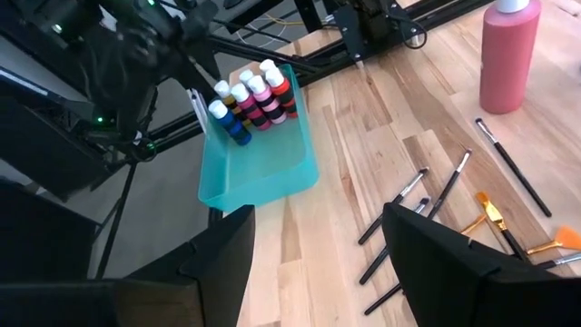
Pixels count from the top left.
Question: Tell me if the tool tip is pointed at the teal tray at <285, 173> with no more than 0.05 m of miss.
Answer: No.

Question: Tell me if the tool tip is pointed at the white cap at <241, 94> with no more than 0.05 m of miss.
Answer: No.

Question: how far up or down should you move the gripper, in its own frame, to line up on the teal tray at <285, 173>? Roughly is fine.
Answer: Down 11 cm.

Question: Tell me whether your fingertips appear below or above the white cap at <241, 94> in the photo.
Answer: Below.

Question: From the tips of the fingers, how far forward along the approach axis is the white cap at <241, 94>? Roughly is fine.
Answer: 43 cm.

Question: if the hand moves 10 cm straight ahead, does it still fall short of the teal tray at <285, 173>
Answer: Yes.

